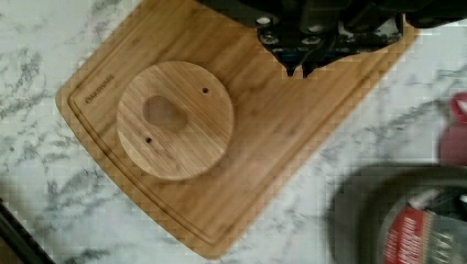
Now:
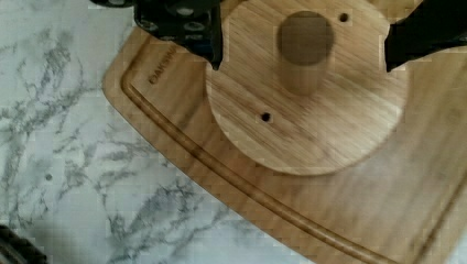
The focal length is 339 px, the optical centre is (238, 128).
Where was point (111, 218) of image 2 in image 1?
[49, 183]
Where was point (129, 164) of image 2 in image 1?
[66, 150]
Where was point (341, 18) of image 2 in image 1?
[204, 90]
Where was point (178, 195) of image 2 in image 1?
[94, 176]
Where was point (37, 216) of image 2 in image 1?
[1, 173]
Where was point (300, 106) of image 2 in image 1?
[169, 137]
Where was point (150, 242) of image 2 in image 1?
[71, 202]
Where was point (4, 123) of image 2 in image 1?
out of view
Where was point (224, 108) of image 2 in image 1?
[125, 130]
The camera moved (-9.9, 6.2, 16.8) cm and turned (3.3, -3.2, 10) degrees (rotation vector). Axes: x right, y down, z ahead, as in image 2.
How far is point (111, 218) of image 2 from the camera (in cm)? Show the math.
Match in image 1: (49, 183)
Lens distortion: small
Without the rotation = (49, 183) rotated by (-3.3, 3.2, -10) degrees = (84, 231)
Shift in x = 84 - 111 = -27 px
Pixels from centre = 84 - 238 = -154 px
Depth = (focal length * move right - pixels from centre * move ahead) / shift = (339 * (-9.9) - (-154) * 16.8) / (-27) = (-3356.1 - (-2587.2)) / (-27) = -768.9 / (-27) = 28.5 cm
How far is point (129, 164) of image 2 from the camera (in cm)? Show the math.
Match in image 1: (66, 150)
Lens distortion: small
Without the rotation = (66, 150) rotated by (-3.3, 3.2, -10) degrees = (96, 196)
Shift in x = 96 - 129 = -33 px
Pixels from centre = 96 - 238 = -142 px
Depth = (focal length * move right - pixels from centre * move ahead) / shift = (339 * (-9.9) - (-142) * 16.8) / (-33) = (-3356.1 - (-2385.6)) / (-33) = -970.5 / (-33) = 29.4 cm
